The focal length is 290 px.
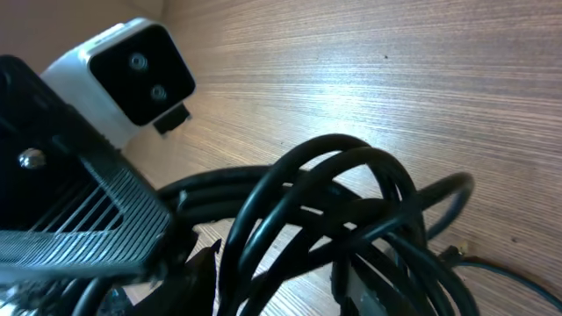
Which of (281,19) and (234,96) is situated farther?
(234,96)

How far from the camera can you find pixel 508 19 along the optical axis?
9.46 inches

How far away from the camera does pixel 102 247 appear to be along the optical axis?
7.5 centimetres

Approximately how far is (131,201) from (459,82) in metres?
0.286

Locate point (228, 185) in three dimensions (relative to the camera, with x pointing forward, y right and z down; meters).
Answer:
(0.087, -0.015, 0.009)

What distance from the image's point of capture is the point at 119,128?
0.475ft

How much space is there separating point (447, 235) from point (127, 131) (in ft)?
0.872

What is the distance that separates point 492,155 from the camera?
0.237m

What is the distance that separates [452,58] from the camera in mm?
266

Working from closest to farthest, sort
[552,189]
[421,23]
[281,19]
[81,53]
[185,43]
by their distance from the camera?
[81,53] → [552,189] → [421,23] → [281,19] → [185,43]

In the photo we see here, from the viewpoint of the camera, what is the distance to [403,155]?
0.286 meters

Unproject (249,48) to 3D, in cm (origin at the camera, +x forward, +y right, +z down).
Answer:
(46.8, -4.7, -17.9)

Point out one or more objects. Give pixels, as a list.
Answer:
- cables [352, 202]

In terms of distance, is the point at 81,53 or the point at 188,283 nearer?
the point at 188,283

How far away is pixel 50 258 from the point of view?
0.074 meters

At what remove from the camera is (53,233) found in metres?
0.079

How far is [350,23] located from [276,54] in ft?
0.400
